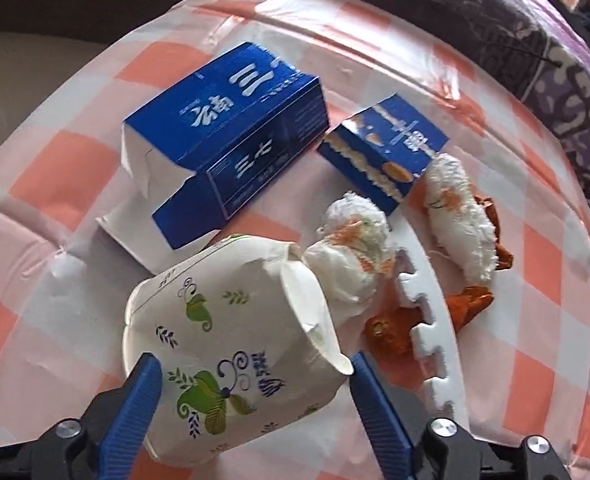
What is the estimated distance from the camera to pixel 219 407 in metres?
0.098

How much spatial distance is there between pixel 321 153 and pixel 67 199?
14.7 centimetres

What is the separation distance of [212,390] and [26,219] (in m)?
0.149

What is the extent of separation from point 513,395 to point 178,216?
234 mm

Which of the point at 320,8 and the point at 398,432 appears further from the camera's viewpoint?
the point at 320,8

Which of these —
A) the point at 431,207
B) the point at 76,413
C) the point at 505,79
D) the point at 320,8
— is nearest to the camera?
the point at 76,413

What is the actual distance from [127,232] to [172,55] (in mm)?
153

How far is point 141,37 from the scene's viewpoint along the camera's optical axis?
0.244 m

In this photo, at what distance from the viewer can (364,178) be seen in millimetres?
192

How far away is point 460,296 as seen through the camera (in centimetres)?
18.2

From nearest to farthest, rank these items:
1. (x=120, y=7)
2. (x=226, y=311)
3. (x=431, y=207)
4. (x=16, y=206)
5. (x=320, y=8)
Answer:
1. (x=226, y=311)
2. (x=16, y=206)
3. (x=431, y=207)
4. (x=320, y=8)
5. (x=120, y=7)

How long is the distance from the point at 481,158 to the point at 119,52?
1.017 ft

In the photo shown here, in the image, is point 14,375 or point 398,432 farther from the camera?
point 14,375

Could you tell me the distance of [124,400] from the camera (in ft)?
0.252

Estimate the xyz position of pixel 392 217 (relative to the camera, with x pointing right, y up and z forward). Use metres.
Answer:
(0.055, 0.013, 0.194)

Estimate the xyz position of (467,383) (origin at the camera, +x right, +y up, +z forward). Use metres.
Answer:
(0.106, -0.082, 0.179)

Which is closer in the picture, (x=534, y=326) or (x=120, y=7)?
(x=534, y=326)

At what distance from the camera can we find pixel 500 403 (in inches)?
7.04

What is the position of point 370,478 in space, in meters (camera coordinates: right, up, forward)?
(0.042, -0.118, 0.144)

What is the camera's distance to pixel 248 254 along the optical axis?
0.340 feet

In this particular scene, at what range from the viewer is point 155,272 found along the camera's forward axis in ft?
0.533

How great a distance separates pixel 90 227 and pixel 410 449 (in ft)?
0.579

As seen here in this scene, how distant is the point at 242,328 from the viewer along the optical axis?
99 mm
